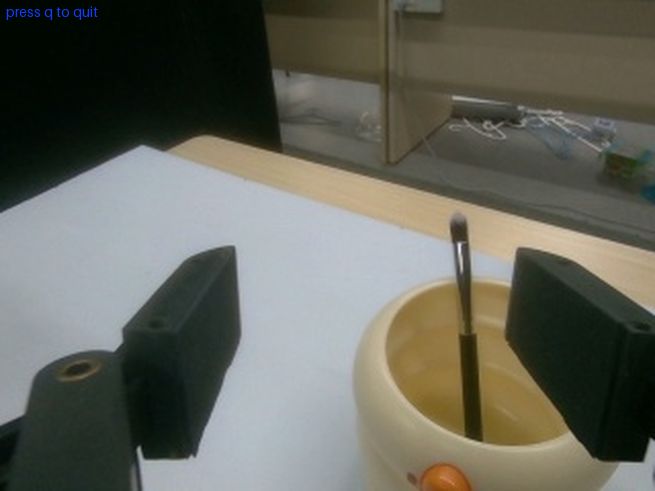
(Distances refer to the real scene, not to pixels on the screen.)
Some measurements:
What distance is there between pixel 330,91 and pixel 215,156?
2.196 m
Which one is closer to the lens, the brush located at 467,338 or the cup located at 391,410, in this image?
the cup
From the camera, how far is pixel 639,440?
0.070 m
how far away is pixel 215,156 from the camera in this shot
0.592 m
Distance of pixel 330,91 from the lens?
2.631 m
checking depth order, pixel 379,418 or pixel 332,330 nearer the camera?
pixel 379,418
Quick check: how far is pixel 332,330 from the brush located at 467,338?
0.142 m
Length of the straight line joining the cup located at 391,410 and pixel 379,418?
0.008 m
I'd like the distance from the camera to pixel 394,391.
0.159 m
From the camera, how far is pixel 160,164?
0.544 m
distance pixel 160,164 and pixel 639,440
0.553 m
